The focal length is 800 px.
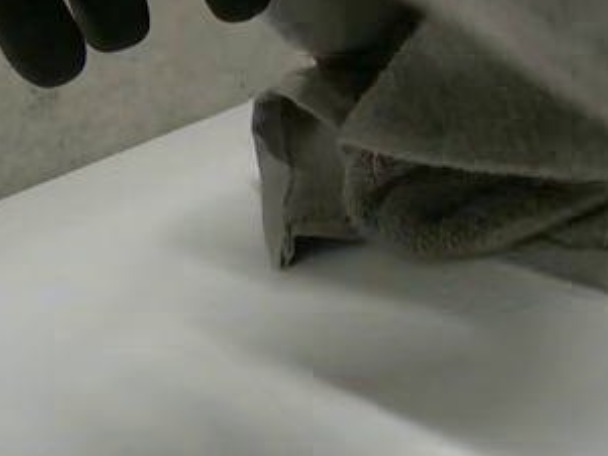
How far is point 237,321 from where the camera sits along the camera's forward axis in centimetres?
31.7

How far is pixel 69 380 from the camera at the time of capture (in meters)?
0.310

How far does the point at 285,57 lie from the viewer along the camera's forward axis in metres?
0.792

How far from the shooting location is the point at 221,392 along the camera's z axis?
0.892 feet

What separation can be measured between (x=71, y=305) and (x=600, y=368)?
0.811 feet

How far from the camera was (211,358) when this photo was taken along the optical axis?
29.6 centimetres

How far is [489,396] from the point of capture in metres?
0.229

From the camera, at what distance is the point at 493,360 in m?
0.245

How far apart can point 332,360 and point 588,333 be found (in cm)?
8.3

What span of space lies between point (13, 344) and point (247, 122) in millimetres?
356

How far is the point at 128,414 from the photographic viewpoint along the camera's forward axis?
0.902 ft

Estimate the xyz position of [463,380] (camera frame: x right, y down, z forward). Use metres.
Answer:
(0.047, 0.045, 0.239)

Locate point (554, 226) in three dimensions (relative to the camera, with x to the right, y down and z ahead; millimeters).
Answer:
(94, -1, 298)

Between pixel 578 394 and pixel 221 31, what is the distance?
596 mm

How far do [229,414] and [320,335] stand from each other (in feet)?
0.154

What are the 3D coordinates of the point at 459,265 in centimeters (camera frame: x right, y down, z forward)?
(6.1, 1.4, 31.1)

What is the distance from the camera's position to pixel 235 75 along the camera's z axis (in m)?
0.762

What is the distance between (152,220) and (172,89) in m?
0.280
